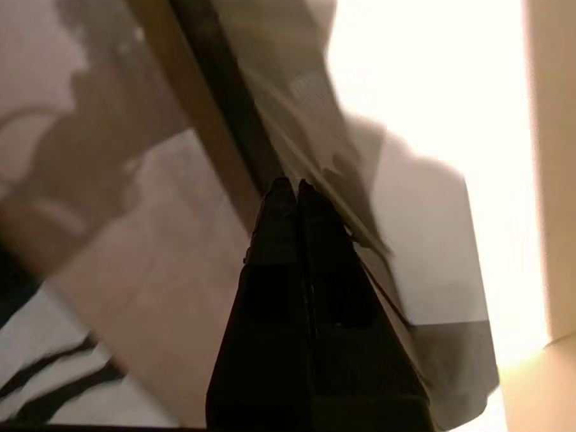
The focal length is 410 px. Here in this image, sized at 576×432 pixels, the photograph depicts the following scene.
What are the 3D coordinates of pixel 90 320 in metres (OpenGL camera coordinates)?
(-0.272, -0.144, -0.542)

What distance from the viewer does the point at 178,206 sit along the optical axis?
1.664 ft

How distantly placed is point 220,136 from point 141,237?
0.166m

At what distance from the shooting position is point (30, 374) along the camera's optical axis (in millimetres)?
550

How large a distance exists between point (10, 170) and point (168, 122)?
184 mm

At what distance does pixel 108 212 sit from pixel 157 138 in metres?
0.112

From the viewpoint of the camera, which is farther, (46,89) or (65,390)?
(65,390)

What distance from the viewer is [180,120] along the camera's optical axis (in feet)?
1.515

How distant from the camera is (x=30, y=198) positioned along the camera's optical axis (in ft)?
1.488

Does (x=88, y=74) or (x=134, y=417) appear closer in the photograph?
(x=88, y=74)

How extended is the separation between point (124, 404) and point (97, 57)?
50.4cm

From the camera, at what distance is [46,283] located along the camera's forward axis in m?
0.501

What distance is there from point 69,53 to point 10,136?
0.113 metres

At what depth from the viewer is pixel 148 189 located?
48.8 centimetres

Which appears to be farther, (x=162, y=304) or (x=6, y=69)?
(x=162, y=304)

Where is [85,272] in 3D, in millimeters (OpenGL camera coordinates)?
(-263, -73, -511)

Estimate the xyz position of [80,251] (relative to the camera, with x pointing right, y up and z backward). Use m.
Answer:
(-0.261, -0.045, -0.497)

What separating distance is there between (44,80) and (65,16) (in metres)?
0.069

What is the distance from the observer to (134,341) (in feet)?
1.893

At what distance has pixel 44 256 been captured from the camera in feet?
1.596

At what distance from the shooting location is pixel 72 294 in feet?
1.700
